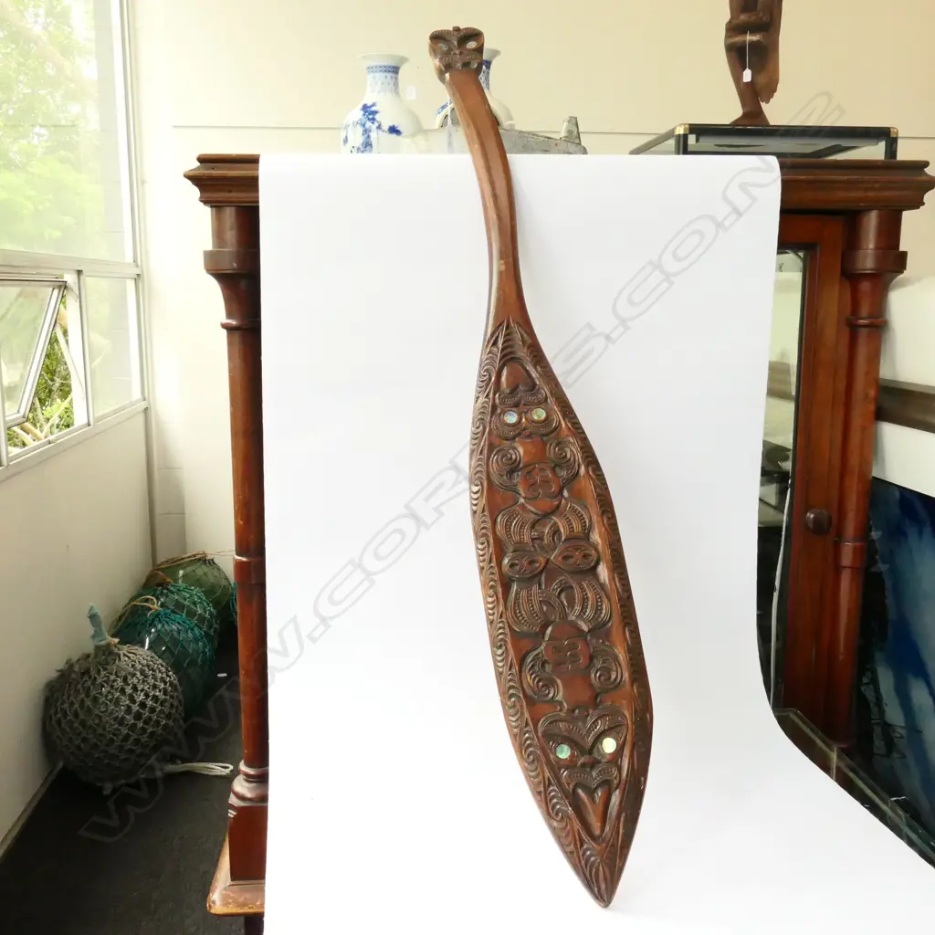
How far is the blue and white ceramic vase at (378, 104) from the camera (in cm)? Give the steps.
Opposite edges: (381, 54), (381, 153)
Physical size: about 17.5 cm
Size in the image = 153 - 54 = 99 px
Focal length: about 1150 px
Depth = focal length * physical size / size in the image = 1150 * 17.5 / 99 = 203.3 cm
